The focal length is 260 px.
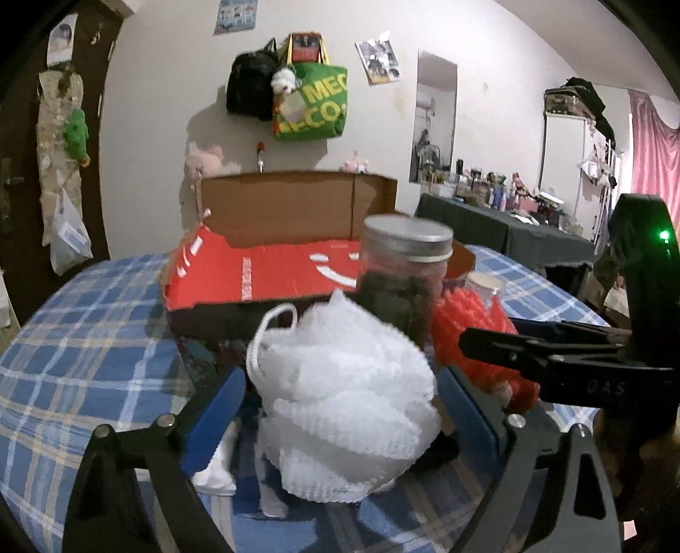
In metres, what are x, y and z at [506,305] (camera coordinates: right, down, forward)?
(0.246, 0.015, 0.331)

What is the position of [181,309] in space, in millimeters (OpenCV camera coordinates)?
(-144, 13, 205)

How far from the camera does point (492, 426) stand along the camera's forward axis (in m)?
0.065

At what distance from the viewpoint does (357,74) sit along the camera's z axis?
982 mm

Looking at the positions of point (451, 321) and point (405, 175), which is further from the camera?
point (405, 175)

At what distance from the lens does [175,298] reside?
21.8cm

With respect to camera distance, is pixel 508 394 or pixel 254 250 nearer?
pixel 508 394

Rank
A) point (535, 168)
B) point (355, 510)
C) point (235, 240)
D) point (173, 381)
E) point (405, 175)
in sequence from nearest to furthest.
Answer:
point (355, 510) < point (173, 381) < point (235, 240) < point (405, 175) < point (535, 168)

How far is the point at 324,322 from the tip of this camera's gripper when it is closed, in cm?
3.8

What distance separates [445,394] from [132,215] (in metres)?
1.539

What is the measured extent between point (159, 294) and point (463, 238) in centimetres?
118.3

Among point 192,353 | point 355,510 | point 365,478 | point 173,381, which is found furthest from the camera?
point 173,381

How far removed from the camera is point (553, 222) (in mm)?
1272

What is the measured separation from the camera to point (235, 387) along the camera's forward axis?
9.3 cm

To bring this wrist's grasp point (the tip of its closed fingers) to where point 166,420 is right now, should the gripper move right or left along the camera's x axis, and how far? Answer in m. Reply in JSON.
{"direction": "left", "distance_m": 0.055}

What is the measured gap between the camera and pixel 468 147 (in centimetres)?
132.2

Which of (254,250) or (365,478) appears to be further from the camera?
(254,250)

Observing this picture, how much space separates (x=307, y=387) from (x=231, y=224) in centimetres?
41.5

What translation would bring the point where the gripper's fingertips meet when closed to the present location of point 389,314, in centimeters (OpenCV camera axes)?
(2.9, -2.3, 2.4)

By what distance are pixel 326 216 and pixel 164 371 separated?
384 millimetres

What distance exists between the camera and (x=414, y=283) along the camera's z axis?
0.142 metres

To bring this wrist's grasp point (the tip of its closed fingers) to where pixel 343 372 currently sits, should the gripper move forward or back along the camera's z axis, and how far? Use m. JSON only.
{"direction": "back", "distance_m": 0.041}

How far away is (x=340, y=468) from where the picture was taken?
8.4 centimetres

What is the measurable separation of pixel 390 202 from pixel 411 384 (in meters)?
0.450

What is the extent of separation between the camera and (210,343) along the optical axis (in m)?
0.141

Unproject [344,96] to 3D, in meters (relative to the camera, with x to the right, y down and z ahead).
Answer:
(0.016, -0.865, 0.897)

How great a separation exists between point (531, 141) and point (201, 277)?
2.349m
